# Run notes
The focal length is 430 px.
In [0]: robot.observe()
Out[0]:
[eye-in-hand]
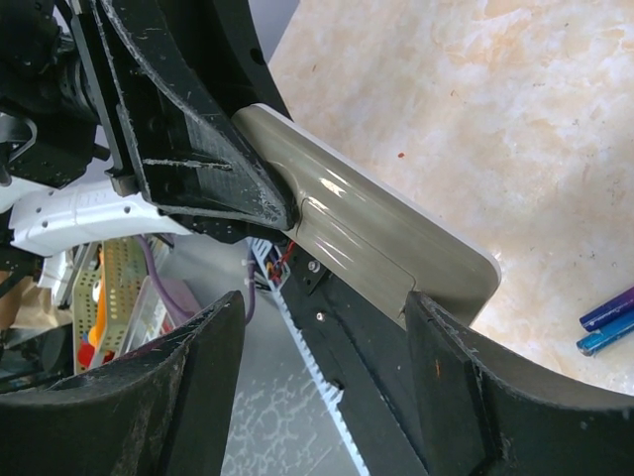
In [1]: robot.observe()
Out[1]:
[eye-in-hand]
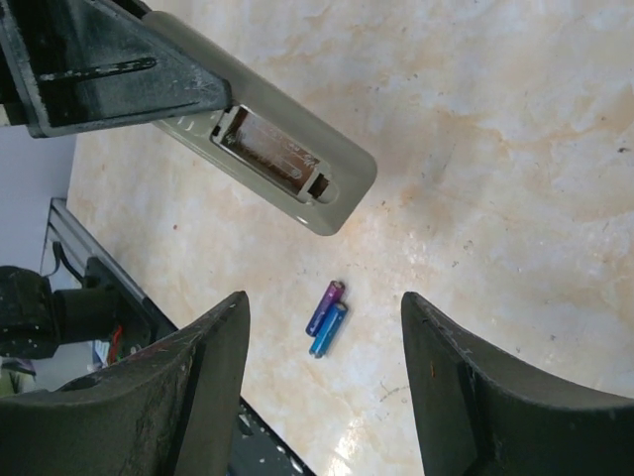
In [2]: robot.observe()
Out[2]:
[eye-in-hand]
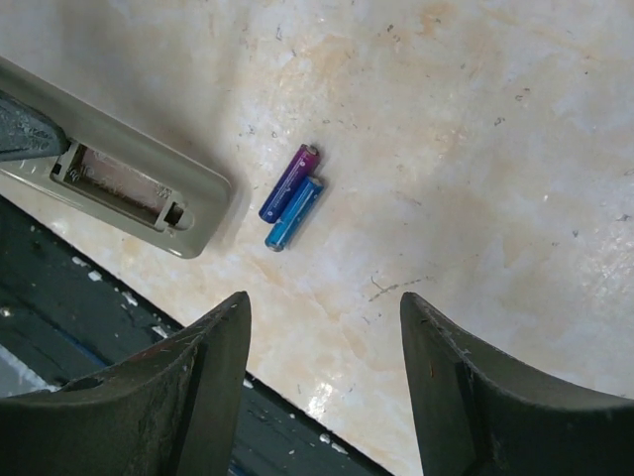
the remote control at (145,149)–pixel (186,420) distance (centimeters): 16.1
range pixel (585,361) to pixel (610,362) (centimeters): 0.9
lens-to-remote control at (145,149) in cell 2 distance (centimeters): 21.1
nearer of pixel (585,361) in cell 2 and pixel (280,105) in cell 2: pixel (585,361) in cell 2
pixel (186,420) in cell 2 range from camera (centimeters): 8.3
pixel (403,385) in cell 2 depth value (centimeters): 21.4
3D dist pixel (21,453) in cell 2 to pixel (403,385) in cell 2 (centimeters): 19.2
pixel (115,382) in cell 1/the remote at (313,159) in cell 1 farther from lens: remote at (313,159) in cell 1
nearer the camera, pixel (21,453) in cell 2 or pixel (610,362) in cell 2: pixel (21,453) in cell 2
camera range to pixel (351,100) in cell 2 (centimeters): 19.5
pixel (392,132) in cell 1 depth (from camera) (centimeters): 26.6
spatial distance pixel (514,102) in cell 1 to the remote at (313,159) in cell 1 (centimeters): 10.9
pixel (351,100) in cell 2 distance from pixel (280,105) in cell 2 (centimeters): 3.7
